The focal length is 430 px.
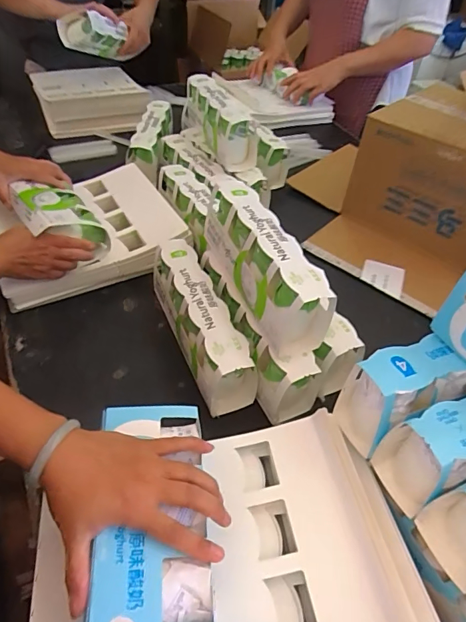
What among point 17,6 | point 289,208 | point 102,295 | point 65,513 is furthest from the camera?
point 17,6

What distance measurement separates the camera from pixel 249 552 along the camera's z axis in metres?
0.403

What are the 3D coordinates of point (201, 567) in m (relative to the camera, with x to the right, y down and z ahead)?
(-0.026, 0.210, 0.354)

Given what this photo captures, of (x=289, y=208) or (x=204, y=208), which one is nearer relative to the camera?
(x=204, y=208)

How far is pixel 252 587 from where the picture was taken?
1.268 feet

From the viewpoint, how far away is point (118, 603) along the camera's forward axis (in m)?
0.328

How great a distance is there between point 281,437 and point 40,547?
259 millimetres

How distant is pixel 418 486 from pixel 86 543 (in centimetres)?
31.1

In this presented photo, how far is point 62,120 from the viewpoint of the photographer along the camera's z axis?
108.0 cm

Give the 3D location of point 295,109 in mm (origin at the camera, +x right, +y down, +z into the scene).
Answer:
(184, -589, 1264)

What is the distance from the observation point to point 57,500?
0.356 m

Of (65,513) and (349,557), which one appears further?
(349,557)

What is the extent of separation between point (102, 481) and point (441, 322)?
1.176 feet

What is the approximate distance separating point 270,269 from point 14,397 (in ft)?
1.017

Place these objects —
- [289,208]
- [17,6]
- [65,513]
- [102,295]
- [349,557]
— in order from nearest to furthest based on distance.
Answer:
[65,513] < [349,557] < [102,295] < [289,208] < [17,6]

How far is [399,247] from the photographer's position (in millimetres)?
873

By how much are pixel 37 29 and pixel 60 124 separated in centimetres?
33.4

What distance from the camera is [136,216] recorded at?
802 mm

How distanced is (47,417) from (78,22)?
1062mm

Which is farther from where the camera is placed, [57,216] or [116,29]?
[116,29]

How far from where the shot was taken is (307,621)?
388mm

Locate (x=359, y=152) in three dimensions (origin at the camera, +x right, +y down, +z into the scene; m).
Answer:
(0.250, -0.311, 0.851)

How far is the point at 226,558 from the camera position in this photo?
1.302 feet
